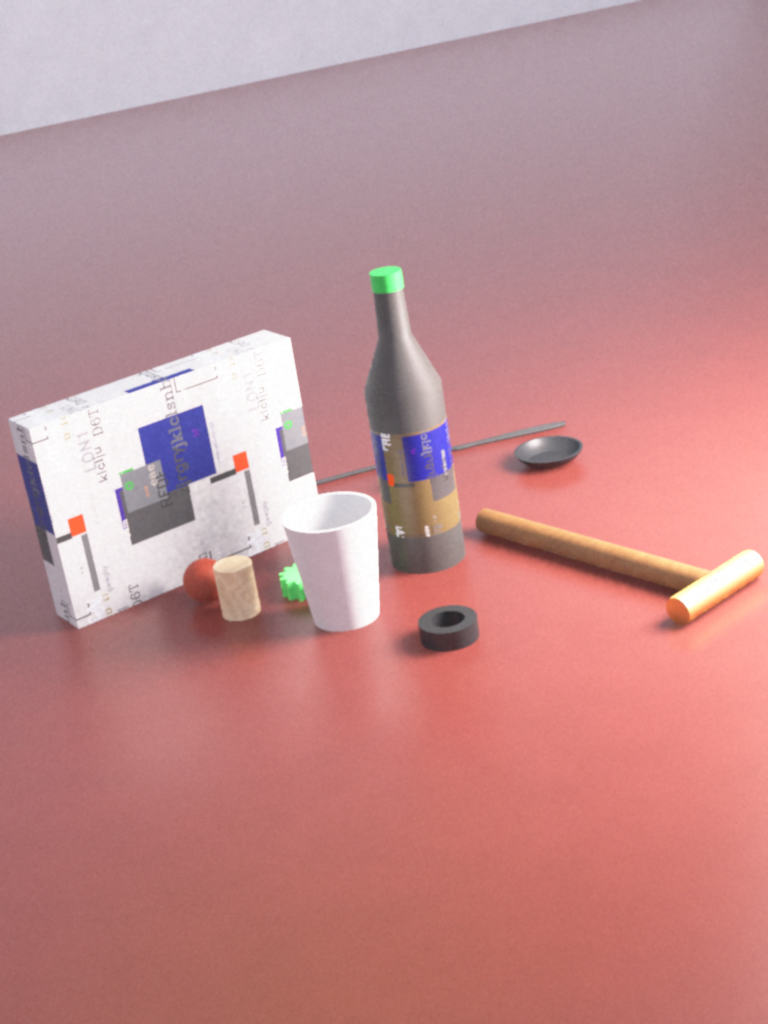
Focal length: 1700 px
[INFO] size winner the cup at (336, 557) or the cylinder at (236, 588): cup
[INFO] object width the box at (164, 473) (m): 0.20
[INFO] the box at (164, 473) overall length (m): 0.30
[INFO] object width the cylinder at (236, 588) (m): 0.04
[INFO] the cup at (336, 557) width (m): 0.08
